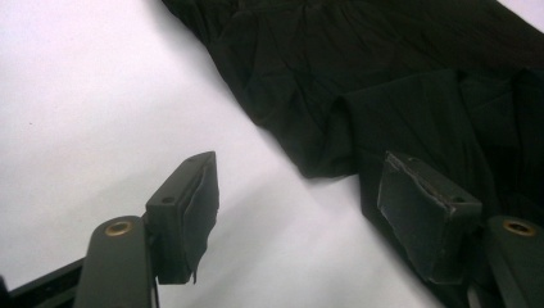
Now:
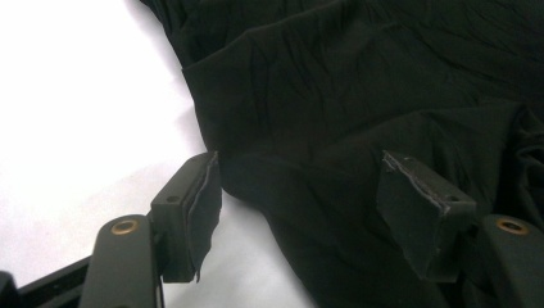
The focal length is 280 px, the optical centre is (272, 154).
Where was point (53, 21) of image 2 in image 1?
[79, 38]
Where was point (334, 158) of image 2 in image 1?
[334, 157]
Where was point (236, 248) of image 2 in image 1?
[248, 237]
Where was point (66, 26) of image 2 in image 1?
[90, 42]
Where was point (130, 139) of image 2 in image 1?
[150, 140]
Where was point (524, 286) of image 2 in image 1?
on the gripper
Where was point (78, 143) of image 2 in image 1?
[104, 143]
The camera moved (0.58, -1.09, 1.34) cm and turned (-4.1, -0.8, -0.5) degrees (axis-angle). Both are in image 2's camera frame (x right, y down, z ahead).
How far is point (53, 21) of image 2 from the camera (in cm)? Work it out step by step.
In image 1: (79, 38)
Lens distortion: small
With the camera's turn undone = (79, 38) rotated by (4.1, 0.8, 0.5) degrees = (80, 13)
Disparity in x = 80 − 53 = 27 px
Pixels from centre = 80 − 272 = -192 px
Depth = (focal length × move right − pixels from centre × move ahead) / disparity = (280 × 0.58 − (-192) × 1.34) / 27 = (162.4 − (-257.28)) / 27 = 419.68 / 27 = 15.5 cm
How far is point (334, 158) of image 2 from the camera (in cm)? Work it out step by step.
In image 1: (334, 157)
Lens distortion: small
With the camera's turn undone = (334, 157) rotated by (4.1, 0.8, 0.5) degrees = (338, 137)
Disparity in y = 137 − 158 = -21 px
Pixels from centre = 137 − 154 = -17 px
Depth = (focal length × move down − pixels from centre × move ahead) / disparity = (280 × (-1.09) − (-17) × 1.34) / (-21) = (-305.2 − (-22.78)) / (-21) = -282.42 / (-21) = 13.4 cm
